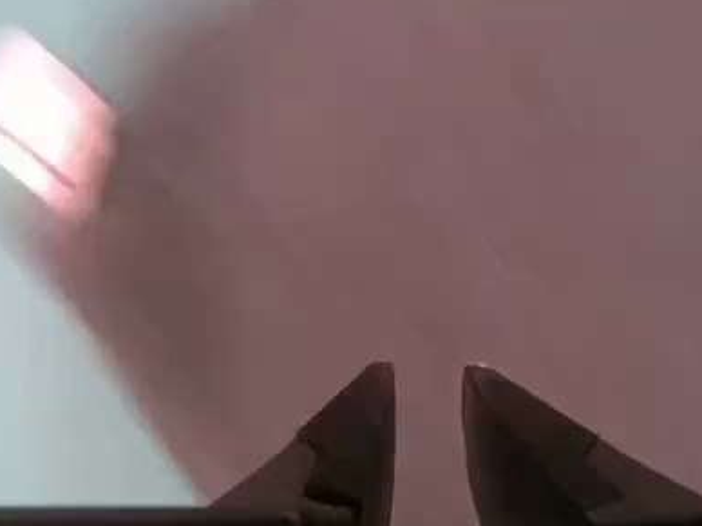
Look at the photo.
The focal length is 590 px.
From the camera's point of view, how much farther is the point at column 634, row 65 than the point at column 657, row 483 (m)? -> 0.094 metres.
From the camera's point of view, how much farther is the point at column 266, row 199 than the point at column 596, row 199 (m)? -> 0.025 metres.
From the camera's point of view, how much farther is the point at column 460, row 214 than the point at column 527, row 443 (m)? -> 0.096 metres.
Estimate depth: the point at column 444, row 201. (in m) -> 0.168 metres.
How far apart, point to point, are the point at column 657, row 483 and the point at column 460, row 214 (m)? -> 0.112 metres.
